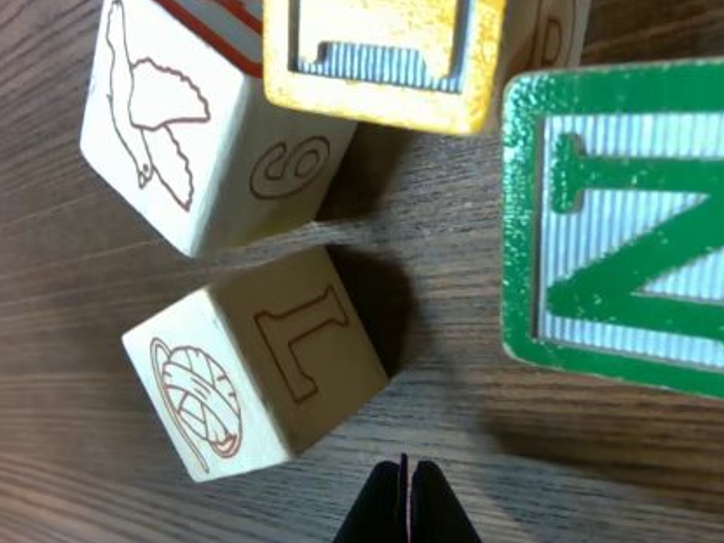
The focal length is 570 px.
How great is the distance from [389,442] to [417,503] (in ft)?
0.13

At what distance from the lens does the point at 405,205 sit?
0.322 feet

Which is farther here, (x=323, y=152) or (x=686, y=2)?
(x=323, y=152)

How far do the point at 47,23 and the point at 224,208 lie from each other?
0.09m

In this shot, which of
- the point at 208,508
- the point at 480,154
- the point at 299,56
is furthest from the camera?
the point at 208,508

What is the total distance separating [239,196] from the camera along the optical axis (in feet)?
0.28

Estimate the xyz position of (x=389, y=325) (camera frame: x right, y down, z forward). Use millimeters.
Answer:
(6, 10, 107)

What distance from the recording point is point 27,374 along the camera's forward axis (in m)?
0.20

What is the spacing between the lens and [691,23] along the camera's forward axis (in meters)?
0.07

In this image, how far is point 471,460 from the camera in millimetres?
104

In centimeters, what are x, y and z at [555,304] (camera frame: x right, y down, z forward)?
(2.0, 0.3, 5.6)

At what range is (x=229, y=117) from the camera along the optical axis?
0.244ft

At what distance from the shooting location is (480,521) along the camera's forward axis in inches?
4.23

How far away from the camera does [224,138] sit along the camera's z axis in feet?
0.25

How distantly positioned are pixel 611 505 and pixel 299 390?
55 mm

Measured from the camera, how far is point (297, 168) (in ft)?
0.30

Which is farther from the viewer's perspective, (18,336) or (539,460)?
(18,336)

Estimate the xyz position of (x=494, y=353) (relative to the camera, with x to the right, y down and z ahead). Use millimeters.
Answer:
(23, 14, 96)

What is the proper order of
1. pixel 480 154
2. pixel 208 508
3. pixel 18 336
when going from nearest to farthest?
pixel 480 154
pixel 208 508
pixel 18 336

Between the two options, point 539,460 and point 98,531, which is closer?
point 539,460

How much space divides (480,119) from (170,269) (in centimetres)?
10.4

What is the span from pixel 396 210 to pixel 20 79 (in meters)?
0.12
